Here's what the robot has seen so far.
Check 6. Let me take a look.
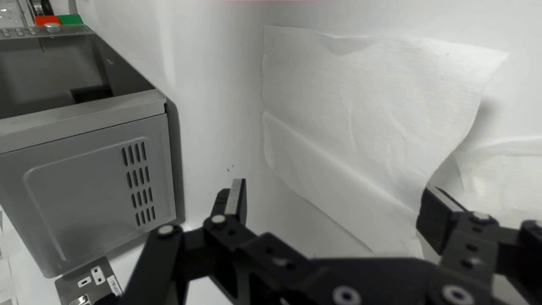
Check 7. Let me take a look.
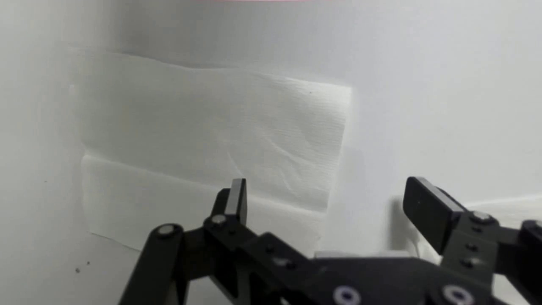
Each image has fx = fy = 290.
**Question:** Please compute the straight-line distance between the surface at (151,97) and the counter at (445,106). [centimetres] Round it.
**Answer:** 19 centimeters

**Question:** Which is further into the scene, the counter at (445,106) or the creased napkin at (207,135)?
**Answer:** the creased napkin

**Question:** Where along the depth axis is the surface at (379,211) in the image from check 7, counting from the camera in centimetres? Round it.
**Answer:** 18 centimeters

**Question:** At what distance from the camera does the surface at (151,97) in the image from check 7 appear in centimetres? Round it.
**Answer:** 22 centimeters

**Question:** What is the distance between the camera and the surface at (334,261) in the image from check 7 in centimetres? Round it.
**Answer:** 9 centimeters

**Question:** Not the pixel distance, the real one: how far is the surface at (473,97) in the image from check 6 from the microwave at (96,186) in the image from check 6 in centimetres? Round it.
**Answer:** 49 centimeters

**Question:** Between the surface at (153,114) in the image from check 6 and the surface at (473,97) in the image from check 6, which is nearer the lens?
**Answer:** the surface at (473,97) in the image from check 6

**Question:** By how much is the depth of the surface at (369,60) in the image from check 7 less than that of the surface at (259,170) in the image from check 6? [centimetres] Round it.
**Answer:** 19 centimeters

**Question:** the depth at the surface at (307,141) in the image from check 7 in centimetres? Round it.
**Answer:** 19 centimeters

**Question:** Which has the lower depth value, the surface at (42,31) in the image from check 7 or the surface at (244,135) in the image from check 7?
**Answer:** the surface at (244,135) in the image from check 7

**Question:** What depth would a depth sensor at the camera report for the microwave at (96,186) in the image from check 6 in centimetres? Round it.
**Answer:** 46 centimeters

